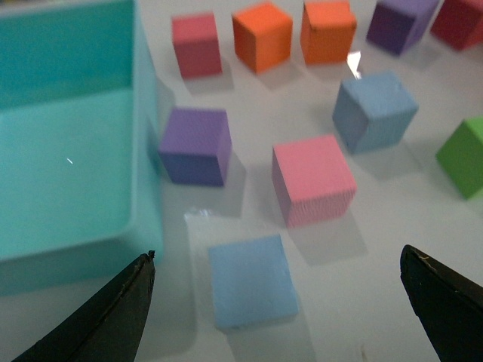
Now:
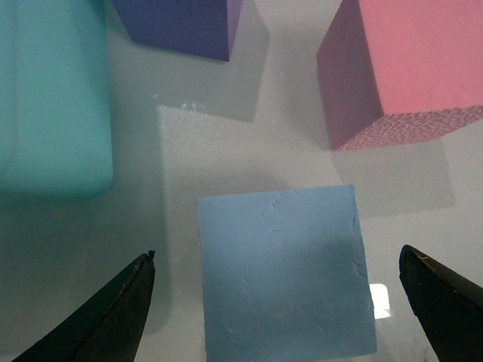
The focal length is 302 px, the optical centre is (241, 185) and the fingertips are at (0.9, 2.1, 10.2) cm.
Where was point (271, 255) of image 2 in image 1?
[243, 269]
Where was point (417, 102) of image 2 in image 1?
[306, 194]
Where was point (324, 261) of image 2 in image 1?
[268, 270]
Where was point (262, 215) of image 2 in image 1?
[238, 252]
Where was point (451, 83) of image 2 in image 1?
[321, 183]
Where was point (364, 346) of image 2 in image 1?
[291, 309]
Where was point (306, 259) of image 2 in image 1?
[260, 270]
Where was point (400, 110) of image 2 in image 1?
[298, 198]
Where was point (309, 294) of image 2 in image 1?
[261, 286]
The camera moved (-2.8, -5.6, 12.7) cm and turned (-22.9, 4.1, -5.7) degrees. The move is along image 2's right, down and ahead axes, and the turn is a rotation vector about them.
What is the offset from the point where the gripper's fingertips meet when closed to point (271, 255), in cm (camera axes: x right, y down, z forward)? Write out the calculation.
Same point in image 1: (243, 269)
Lens distortion: small
Without the rotation = (243, 269) rotated by (22.9, -4.1, 5.7) degrees = (219, 145)
Parallax in y = 145 - 255 = -110 px
Pixels from centre = 145 - 185 = -40 px
Depth = (focal length * move down - pixels from centre * move ahead) / parallax = (302 * (-5.6) - (-40) * 12.7) / (-110) = (-1691.2 - (-508)) / (-110) = -1183.2 / (-110) = 10.8 cm
Right of the camera = (x - centre x) * depth / focal length = (271 - 241) * 10.8 / 302 = 1.1 cm
Down from the camera = (y - centre y) * depth / focal length = (255 - 185) * 10.8 / 302 = 2.5 cm
Offset = (right, down, depth) - fingertips = (1.1, 2.5, 10.8) - (0.9, 2.1, 10.2) = (0.2, 0.4, 0.6) cm
Between the fingers? yes
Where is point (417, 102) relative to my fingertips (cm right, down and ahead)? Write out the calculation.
Same point in image 1: (306, 194)
Lens distortion: small
Without the rotation = (306, 194) rotated by (22.9, -4.1, 5.7) degrees = (292, 75)
Parallax in x = 292 - 417 = -125 px
Pixels from centre = 292 - 241 = 51 px
Depth = (focal length * move right - pixels from centre * move ahead) / parallax = (302 * (-2.8) - 51 * 12.7) / (-125) = (-845.6 - 647.7) / (-125) = -1493.3 / (-125) = 11.9 cm
Right of the camera = (x - centre x) * depth / focal length = (417 - 241) * 11.9 / 302 = 6.9 cm
Down from the camera = (y - centre y) * depth / focal length = (102 - 185) * 11.9 / 302 = -3.3 cm
Offset = (right, down, depth) - fingertips = (6.9, -3.3, 11.9) - (0.9, 2.1, 10.2) = (6.0, -5.4, 1.7) cm
Between the fingers? no
